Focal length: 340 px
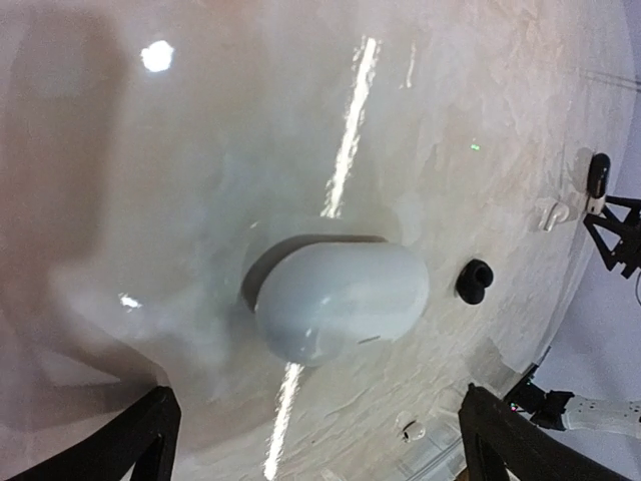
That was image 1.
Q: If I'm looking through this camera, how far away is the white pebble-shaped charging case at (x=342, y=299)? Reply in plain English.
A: It's about 91 mm away.
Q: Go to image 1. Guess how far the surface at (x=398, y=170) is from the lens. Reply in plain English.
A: Approximately 118 mm.
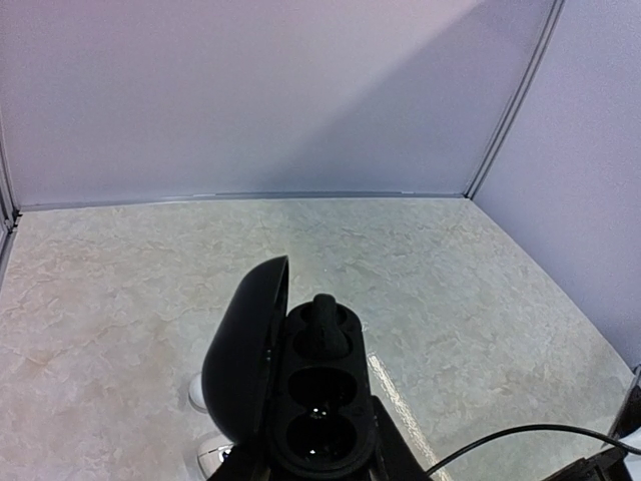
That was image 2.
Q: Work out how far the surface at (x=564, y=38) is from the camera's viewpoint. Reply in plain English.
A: 659 mm from the camera.
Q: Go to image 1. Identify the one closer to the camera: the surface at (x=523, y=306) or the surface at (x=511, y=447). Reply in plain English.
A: The surface at (x=511, y=447), I think.
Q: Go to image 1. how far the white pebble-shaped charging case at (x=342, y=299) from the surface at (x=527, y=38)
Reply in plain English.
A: Best guess: 169 mm.
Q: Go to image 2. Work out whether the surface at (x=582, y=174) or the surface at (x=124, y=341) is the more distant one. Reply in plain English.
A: The surface at (x=582, y=174), it's more distant.
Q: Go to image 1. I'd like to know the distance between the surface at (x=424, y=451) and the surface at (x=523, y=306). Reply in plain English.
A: About 209 mm apart.
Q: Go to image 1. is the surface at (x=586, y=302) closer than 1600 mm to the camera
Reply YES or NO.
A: YES
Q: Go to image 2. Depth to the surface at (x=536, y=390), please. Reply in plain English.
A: That's 438 mm.
